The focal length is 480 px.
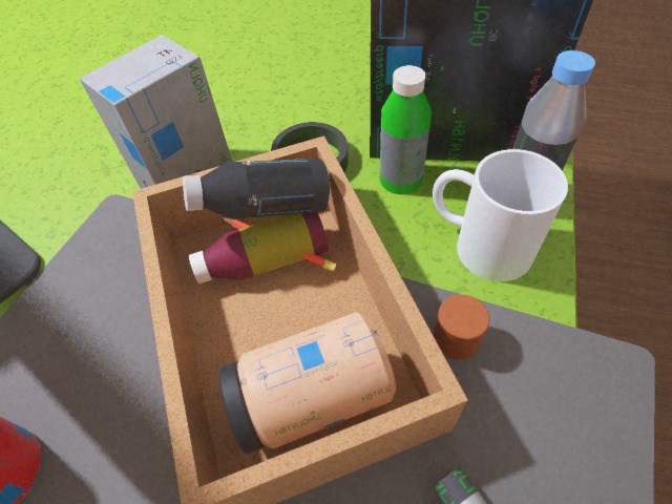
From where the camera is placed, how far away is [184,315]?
1.482 ft

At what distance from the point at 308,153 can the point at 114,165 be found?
0.895ft

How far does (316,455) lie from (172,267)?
0.821 feet

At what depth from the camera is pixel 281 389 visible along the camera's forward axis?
1.092ft

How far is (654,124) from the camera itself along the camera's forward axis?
1.94 meters

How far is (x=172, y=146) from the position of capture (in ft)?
1.62

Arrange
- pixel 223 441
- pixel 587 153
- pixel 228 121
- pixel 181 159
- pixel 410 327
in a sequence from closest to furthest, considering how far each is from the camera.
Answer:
pixel 410 327, pixel 223 441, pixel 181 159, pixel 228 121, pixel 587 153

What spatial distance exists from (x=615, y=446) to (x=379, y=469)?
0.618ft

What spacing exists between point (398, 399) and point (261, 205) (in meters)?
0.20

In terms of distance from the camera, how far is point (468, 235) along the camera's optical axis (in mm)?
453

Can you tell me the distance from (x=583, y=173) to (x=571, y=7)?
5.140 ft

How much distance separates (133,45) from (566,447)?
2.638 ft

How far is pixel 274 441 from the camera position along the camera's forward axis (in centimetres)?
33.9

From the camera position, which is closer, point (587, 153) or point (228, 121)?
point (228, 121)

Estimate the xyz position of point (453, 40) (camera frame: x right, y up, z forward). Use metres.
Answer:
(0.111, 0.201, 0.452)

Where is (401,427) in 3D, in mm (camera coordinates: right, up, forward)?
(45, -120, 324)

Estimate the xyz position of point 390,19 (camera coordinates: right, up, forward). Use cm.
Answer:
(5.0, 21.6, 44.2)

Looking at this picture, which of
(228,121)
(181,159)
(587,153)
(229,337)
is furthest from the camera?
(587,153)

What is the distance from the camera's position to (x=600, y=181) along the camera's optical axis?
1776 mm

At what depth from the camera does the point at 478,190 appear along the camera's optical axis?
0.41 m

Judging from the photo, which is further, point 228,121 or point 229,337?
point 228,121

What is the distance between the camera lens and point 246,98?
669mm

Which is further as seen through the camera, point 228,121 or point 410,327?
point 228,121
